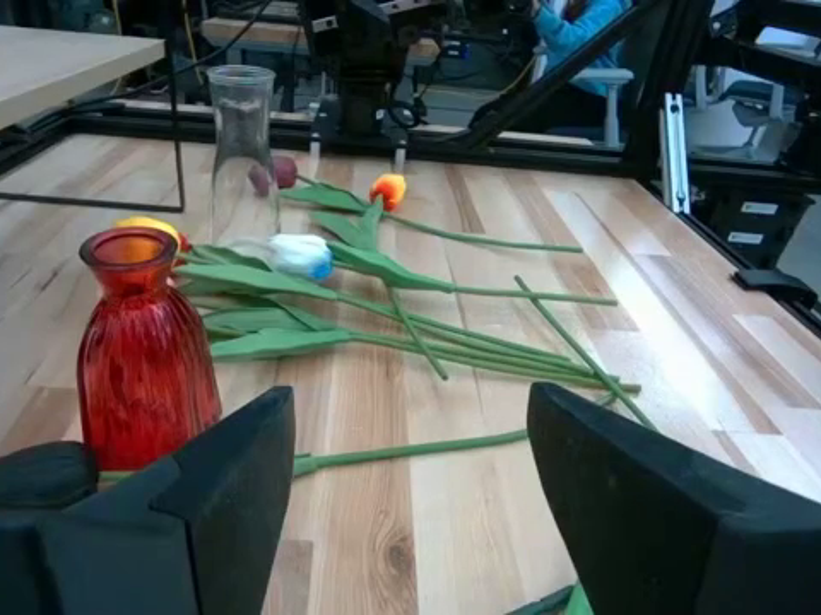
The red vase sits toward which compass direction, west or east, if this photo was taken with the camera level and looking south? East.
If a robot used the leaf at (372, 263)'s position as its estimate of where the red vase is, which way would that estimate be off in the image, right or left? Right.
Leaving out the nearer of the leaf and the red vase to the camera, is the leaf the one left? Yes.
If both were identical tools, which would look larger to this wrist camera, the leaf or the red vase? The red vase.
